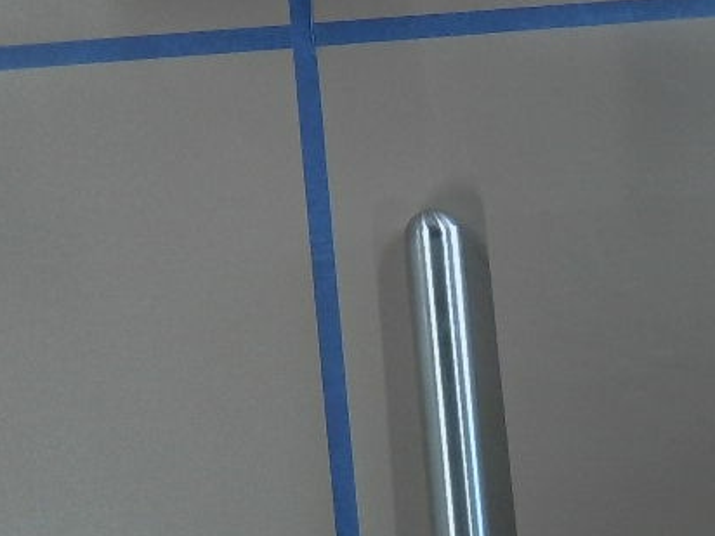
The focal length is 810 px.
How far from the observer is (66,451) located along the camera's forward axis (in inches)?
13.57

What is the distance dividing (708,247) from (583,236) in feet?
0.18

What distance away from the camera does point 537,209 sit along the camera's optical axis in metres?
0.34

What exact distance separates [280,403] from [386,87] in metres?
0.14

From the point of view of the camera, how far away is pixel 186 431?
1.126ft

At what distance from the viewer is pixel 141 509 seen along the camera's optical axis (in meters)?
0.34

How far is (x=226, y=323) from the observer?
0.34 metres

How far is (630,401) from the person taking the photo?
13.31 inches

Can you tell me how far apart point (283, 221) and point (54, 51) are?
117mm

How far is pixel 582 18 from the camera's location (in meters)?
0.34

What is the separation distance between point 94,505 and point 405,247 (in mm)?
169

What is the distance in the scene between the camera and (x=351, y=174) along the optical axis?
13.39 inches

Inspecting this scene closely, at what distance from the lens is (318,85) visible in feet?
1.12

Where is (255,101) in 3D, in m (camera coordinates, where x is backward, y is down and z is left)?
(-0.341, -0.069, 0.042)

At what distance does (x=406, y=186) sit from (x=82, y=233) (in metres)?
0.14

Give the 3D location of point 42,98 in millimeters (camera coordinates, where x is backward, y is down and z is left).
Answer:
(-343, -70, 129)

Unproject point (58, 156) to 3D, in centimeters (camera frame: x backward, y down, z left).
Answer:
(-34.3, -4.6, 12.3)

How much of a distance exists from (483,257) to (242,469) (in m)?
0.14
